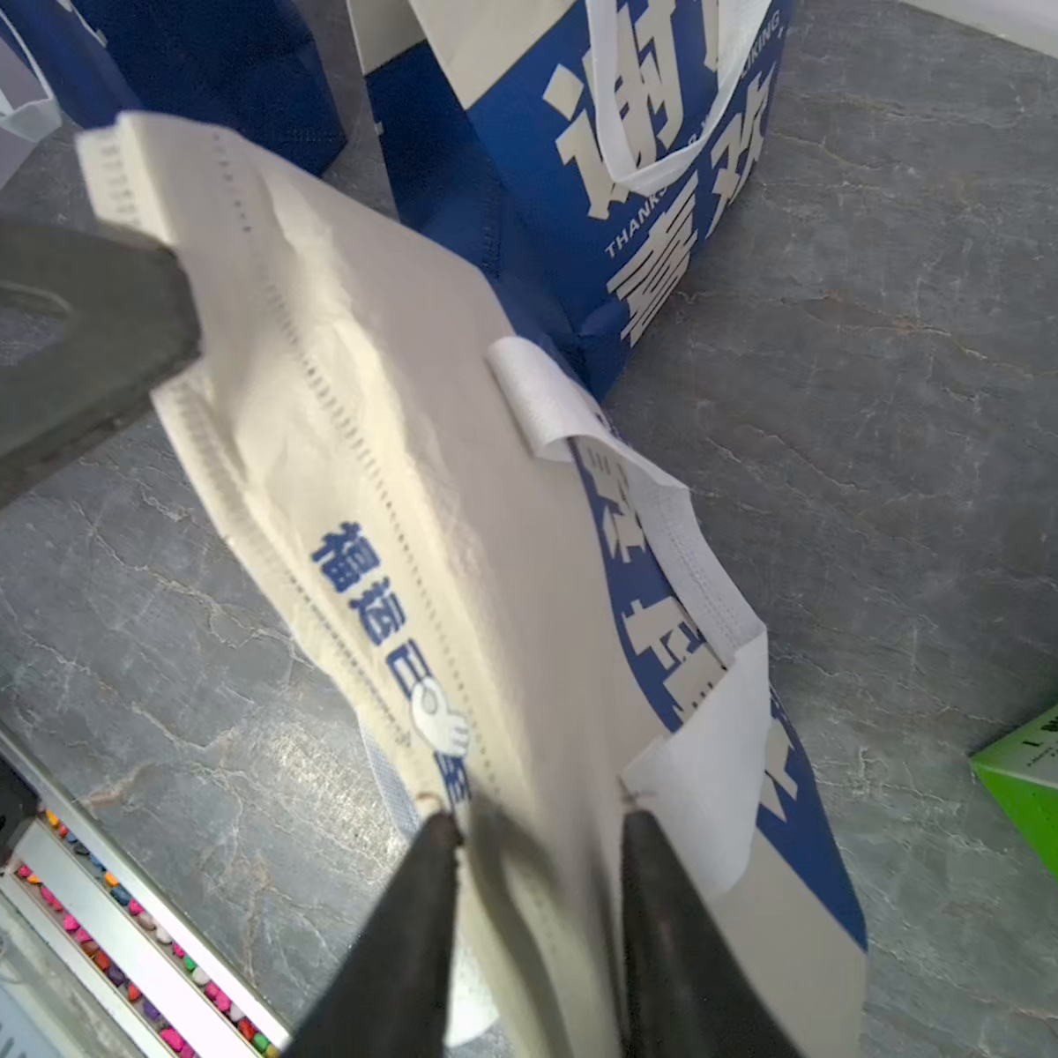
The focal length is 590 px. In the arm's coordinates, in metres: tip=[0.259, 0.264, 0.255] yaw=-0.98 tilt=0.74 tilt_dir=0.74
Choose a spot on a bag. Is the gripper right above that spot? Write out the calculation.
Bag: pixel (572, 160)
Spot straight below the gripper: (536, 852)
Offset right in the picture ≈ 0.001 m
Offset up in the picture ≈ 0.204 m
Picture right, in the arm's axes = (cos(yaw), sin(yaw)) = (cos(-0.98), sin(-0.98)) = (0.557, -0.830)
Picture up, in the arm's axes = (-sin(yaw), cos(yaw)) = (0.830, 0.557)
Move = offset right × picture right + offset up × picture up = 0.001 × (0.557, -0.830) + 0.204 × (0.830, 0.557) = (0.170, 0.113) m
Goal = tip + move = (0.259, 0.264) + (0.170, 0.113) = (0.429, 0.377) m
Length of the move = √(0.170² + 0.113²) = 0.204 m
Lined up (within 0.02 m)? 0.204 ≥ 0.02, so no
